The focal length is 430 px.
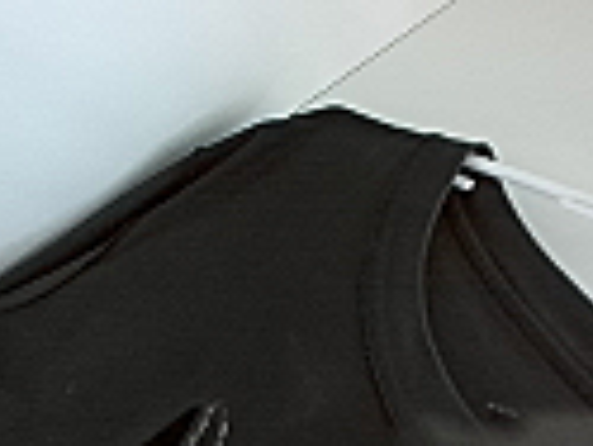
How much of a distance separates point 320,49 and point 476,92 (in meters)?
0.108

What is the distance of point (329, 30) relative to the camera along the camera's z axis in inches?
11.63

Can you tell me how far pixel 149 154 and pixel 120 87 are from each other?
5.1cm

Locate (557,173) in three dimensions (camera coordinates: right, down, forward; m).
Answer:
(0.148, -0.028, 0.250)

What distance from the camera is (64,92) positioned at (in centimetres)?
22.6

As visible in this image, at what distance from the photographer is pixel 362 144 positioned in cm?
26.4

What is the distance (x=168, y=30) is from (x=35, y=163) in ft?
0.358

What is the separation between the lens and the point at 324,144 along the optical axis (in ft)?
0.891

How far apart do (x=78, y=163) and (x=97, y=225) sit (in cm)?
4.3

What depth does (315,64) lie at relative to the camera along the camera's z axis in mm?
307

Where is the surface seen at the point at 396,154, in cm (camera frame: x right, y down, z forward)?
(5.8, -4.0, 25.2)

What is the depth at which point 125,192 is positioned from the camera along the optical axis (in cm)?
28.5

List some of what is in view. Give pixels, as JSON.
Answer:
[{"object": "garment", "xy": [234, 296]}, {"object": "hanger", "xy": [566, 196]}]

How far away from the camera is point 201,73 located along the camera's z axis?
26.4cm

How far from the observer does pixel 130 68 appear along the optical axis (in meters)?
0.238
